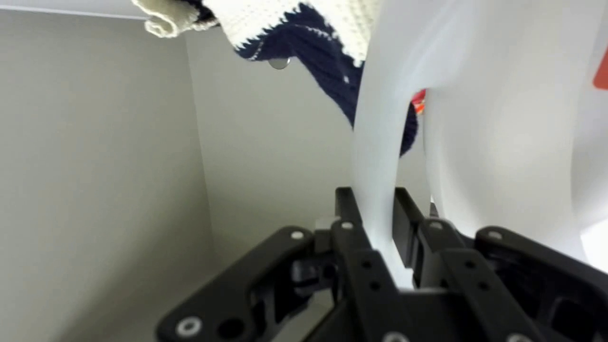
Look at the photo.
> How far from the camera would you say the surface at (184, 125) is in inches?
53 inches
> how far away is the handle at pixel (377, 143) from the camera in this shot
I need it in inches.
6 inches
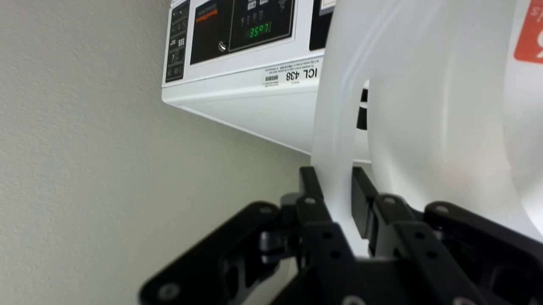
> How far from the camera would you say the handle at pixel (335, 139) is in inches?
6 inches
> how far away is the surface at (342, 258) from the camera in this shot
I need it in inches.
3 inches
